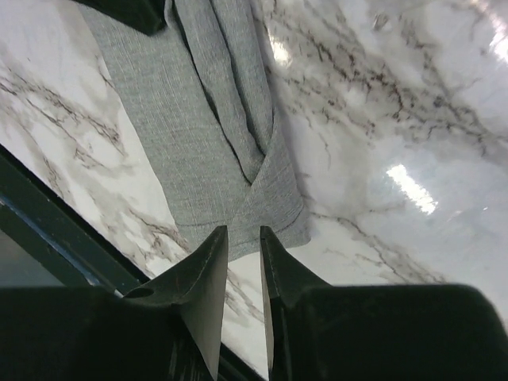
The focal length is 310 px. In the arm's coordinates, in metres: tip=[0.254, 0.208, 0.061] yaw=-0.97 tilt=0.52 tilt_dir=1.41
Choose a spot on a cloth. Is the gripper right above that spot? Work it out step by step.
Cloth: at (191, 85)
Spot straight below the gripper: (261, 207)
Gap right in the image: about -0.039 m
Gap up in the image: about 0.061 m
Image right, in the arm's axes = (cos(yaw), sin(yaw)) = (cos(-0.97), sin(-0.97)) = (0.565, -0.825)
Image up, in the arm's axes = (-sin(yaw), cos(yaw)) = (0.825, 0.565)
Move = gap right * image right + gap up * image up = -0.039 * (0.565, -0.825) + 0.061 * (0.825, 0.565) = (0.028, 0.067) m
New position = tip + move = (0.254, 0.208) + (0.028, 0.067) = (0.282, 0.275) m
Distance to move = sqrt(0.028^2 + 0.067^2) = 0.073 m
Lined up (within 0.02 m)? 0.073 >= 0.02, so no
